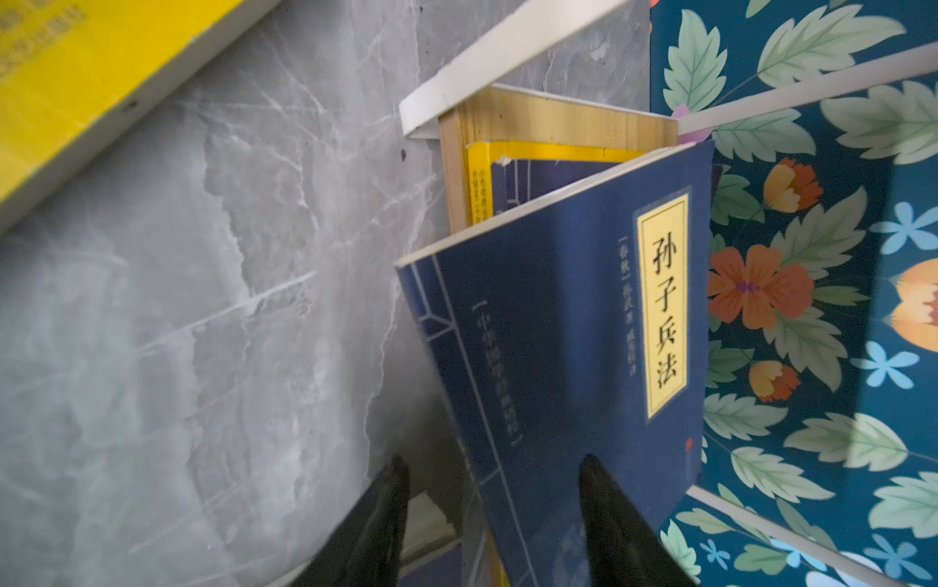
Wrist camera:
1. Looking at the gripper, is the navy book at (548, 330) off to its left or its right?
right
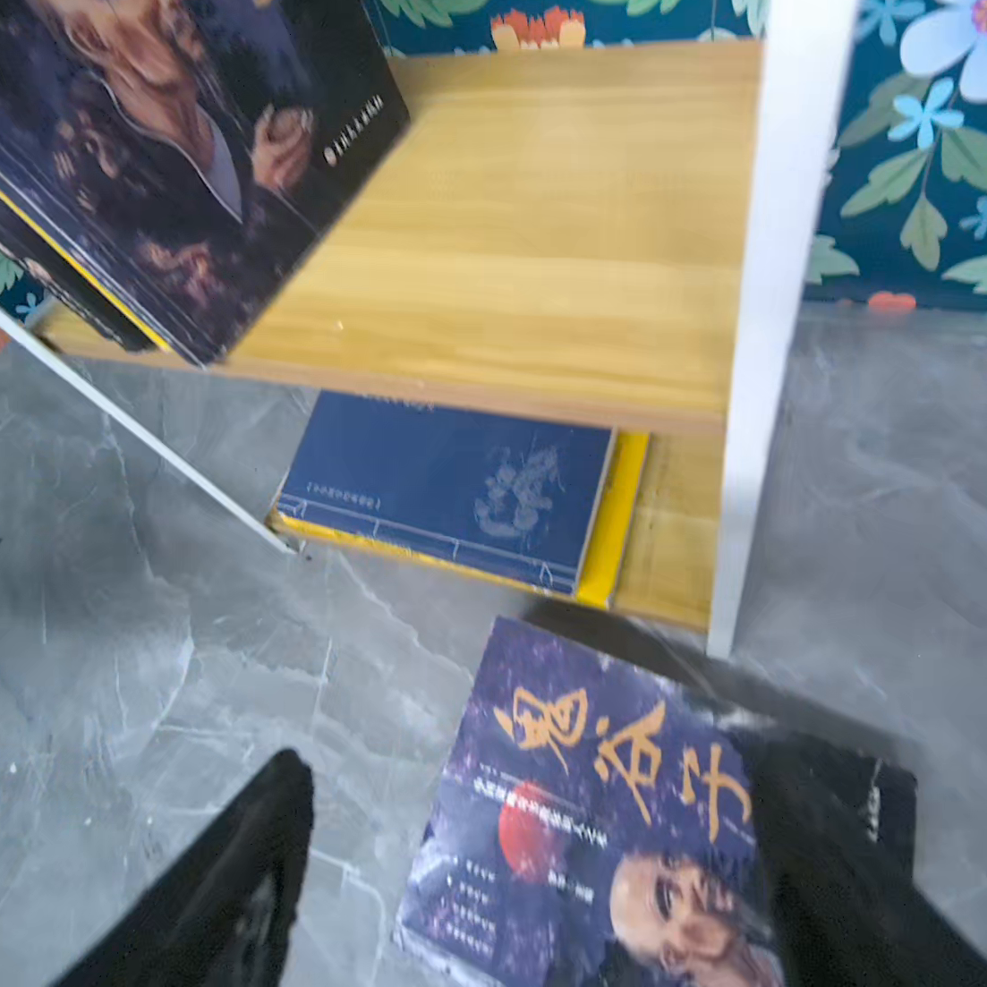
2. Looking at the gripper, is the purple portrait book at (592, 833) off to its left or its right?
right
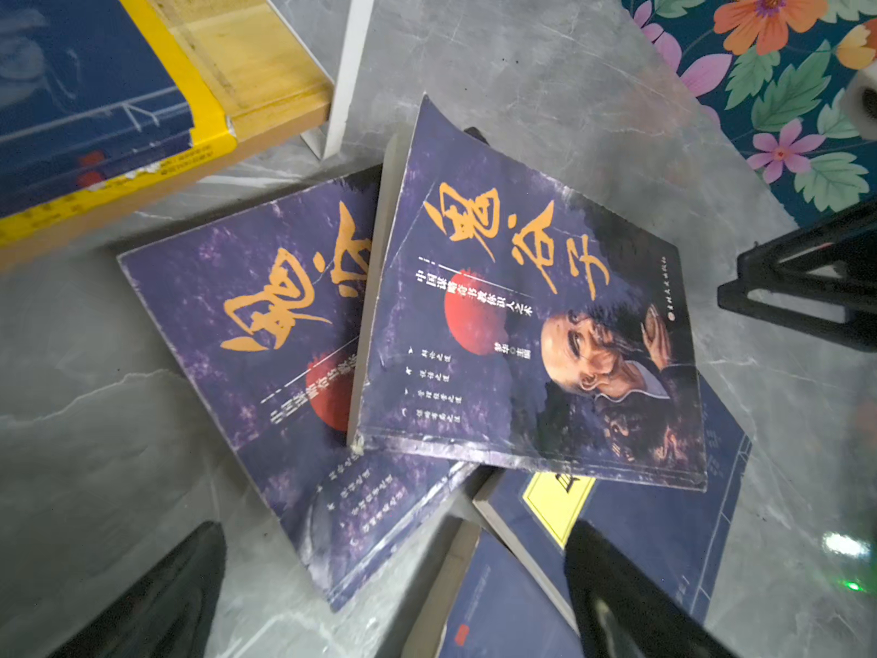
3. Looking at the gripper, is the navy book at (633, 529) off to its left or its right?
right
